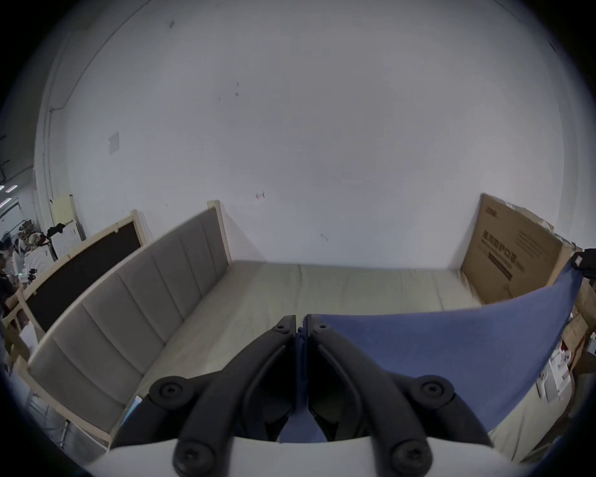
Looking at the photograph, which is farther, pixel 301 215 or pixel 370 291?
pixel 301 215

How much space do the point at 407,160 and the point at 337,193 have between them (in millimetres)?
376

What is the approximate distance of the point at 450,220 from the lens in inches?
29.90

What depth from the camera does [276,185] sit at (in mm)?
863

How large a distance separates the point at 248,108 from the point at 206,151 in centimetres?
32.3

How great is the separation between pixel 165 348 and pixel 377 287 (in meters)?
0.97

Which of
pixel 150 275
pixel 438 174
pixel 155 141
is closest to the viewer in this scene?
pixel 150 275

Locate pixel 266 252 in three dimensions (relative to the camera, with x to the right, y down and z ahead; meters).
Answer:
(-0.180, 0.082, 1.040)

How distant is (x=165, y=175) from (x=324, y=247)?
1.09 m

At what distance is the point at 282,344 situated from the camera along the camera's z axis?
0.259 ft

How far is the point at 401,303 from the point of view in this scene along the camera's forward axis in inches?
27.00

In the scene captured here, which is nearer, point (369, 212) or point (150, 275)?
point (150, 275)

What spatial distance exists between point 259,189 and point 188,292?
0.59m

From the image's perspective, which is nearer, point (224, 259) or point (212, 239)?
point (212, 239)

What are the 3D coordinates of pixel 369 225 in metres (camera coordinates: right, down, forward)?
(0.358, -0.068, 0.864)

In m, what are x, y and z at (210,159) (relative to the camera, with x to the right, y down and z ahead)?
(-0.467, -0.424, 0.850)

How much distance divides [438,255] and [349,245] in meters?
0.56

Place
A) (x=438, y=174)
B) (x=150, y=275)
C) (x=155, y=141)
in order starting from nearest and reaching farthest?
1. (x=150, y=275)
2. (x=438, y=174)
3. (x=155, y=141)

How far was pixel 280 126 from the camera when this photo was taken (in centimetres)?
73.4

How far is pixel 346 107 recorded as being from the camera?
0.64m

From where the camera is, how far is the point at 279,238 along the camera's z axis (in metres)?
0.99

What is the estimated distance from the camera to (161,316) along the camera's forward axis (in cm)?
52.7

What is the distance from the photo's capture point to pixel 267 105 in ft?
2.27
